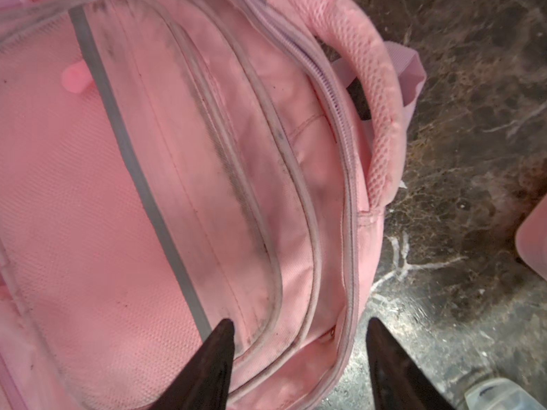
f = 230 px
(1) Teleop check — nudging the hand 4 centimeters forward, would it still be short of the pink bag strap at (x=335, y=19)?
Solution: yes
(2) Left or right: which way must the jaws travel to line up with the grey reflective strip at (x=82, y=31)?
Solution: left
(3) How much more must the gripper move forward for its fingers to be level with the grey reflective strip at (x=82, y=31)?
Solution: 98 millimeters
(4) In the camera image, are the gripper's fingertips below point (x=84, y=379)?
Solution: no
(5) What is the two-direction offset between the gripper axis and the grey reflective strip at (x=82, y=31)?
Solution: 120 millimeters left and 107 millimeters up
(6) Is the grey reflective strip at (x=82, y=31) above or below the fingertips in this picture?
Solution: above
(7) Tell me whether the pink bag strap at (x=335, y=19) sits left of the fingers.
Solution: no
